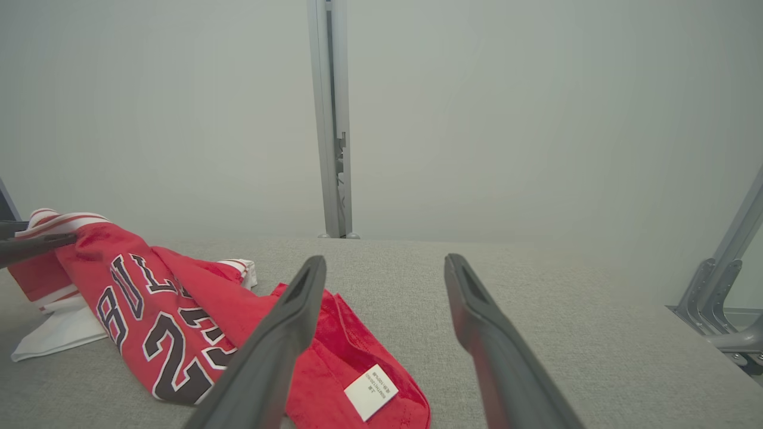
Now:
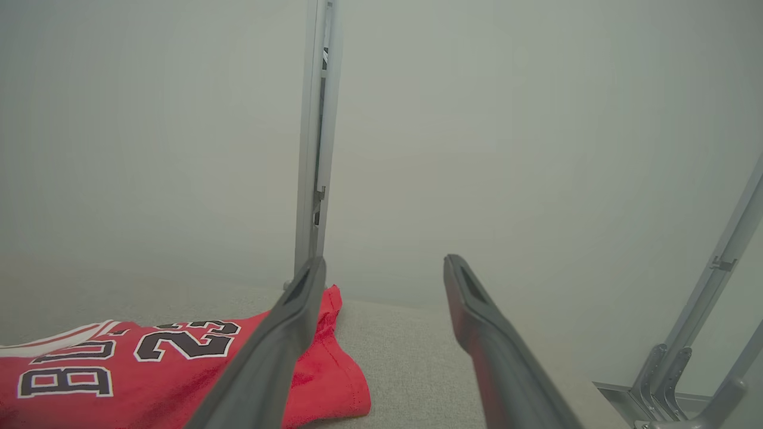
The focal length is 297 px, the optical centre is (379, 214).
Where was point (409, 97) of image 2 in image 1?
[424, 22]
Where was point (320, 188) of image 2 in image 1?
[340, 135]
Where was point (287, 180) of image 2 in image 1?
[306, 132]
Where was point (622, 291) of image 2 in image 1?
[666, 208]
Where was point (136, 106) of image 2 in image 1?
[145, 76]
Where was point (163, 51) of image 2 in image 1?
[160, 12]
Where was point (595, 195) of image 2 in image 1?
[635, 107]
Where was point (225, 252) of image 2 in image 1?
[257, 214]
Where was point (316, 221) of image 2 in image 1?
[340, 169]
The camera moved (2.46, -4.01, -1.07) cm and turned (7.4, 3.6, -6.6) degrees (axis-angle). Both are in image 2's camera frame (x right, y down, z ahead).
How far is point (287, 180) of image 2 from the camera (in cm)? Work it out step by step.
Same point in image 1: (306, 132)
Lens distortion: small
Without the rotation = (306, 132) rotated by (-7.4, -3.6, 6.6) degrees = (296, 162)
Parallax in y = 162 − 180 = -18 px
Pixels from centre = 162 − 214 = -52 px
Depth = (focal length × move down − pixels from centre × move ahead) / parallax = (297 × (-4.01) − (-52) × (-1.07)) / (-18) = (-1190.97 − 55.64) / (-18) = -1246.61 / (-18) = 69.3 cm
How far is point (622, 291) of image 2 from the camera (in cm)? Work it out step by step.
Same point in image 1: (666, 208)
Lens distortion: too large to triangulate
Estimated depth ≈ 72.7 cm
